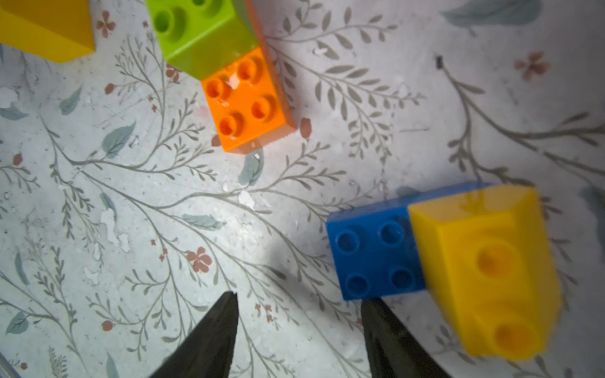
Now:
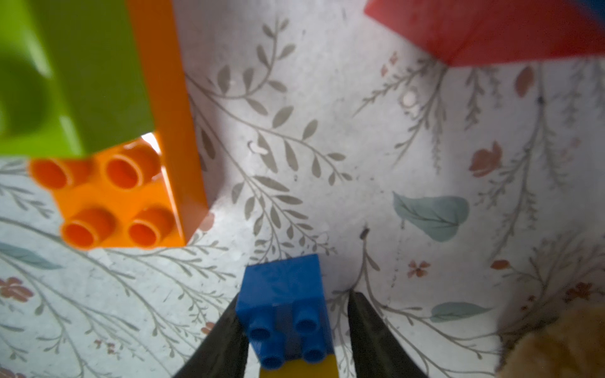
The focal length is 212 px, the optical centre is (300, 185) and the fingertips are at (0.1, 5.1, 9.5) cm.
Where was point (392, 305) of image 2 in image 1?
[538, 128]
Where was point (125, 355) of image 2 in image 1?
[282, 320]
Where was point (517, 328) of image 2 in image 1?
out of view
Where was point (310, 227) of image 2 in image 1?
[386, 86]
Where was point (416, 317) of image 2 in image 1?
[590, 129]
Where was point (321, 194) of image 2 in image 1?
[379, 53]
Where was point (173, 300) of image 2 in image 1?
[304, 224]
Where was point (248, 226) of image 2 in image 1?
[336, 114]
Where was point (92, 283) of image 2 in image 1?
[245, 231]
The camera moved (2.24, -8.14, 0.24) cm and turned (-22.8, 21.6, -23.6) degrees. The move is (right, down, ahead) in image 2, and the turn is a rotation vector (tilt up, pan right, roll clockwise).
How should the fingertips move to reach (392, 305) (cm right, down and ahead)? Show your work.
Same point in image 1: (538, 128)
Lens distortion: small
With the camera's turn undone = (538, 128) rotated by (22.8, -21.6, 23.6) degrees = (436, 131)
Disparity in y = 131 − 305 = -174 px
Pixels from centre = 131 − 185 = -54 px
Depth = (focal length × move down − pixels from centre × move ahead) / disparity = (212 × (-8.14) − (-54) × 0.24) / (-174) = (-1725.68 − (-12.96)) / (-174) = -1712.72 / (-174) = 9.8 cm
Right of the camera ≈ 4.3 cm
Down from the camera ≈ 5.2 cm
Offset = (right, down, depth) − fingertips = (4.3, 5.2, 9.8) − (0.1, 5.1, 9.5) = (4.2, 0.1, 0.3) cm
Would the fingertips close on that exact spot? maybe
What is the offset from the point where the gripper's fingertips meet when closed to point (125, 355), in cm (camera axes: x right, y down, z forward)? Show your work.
Same point in image 1: (282, 320)
Lens distortion: small
With the camera's turn undone = (282, 320) rotated by (22.8, -21.6, 23.6) degrees = (167, 199)
Disparity in y = 199 − 355 = -156 px
Pixels from centre = 199 − 185 = 14 px
Depth = (focal length × move down − pixels from centre × move ahead) / disparity = (212 × (-8.14) − 14 × 0.24) / (-156) = (-1725.68 − 3.36) / (-156) = -1729.04 / (-156) = 11.1 cm
Right of the camera ≈ -9.2 cm
Down from the camera ≈ 8.4 cm
Offset = (right, down, depth) − fingertips = (-9.2, 8.4, 11.1) − (0.1, 5.1, 9.5) = (-9.3, 3.3, 1.6) cm
Would the fingertips close on that exact spot? no
